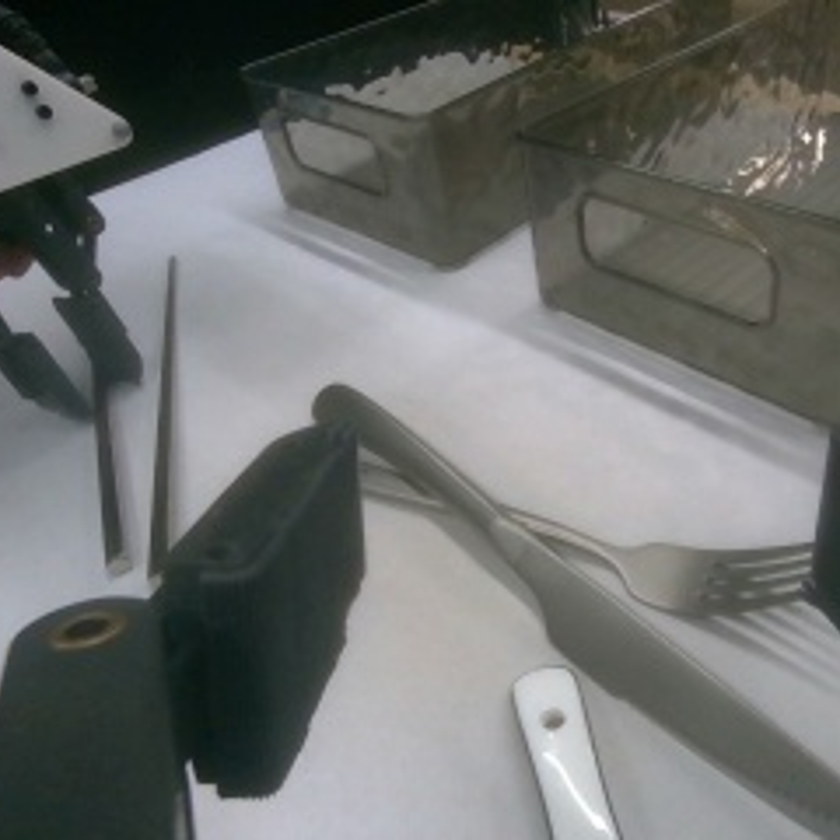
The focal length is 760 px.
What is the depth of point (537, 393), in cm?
29.5
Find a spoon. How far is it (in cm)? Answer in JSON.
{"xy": [561, 736], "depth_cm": 18.4}
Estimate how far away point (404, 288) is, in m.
0.366
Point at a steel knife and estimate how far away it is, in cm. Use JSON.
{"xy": [551, 593], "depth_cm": 22.4}
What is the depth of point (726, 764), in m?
0.182
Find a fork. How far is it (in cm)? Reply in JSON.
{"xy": [673, 568], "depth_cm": 22.5}
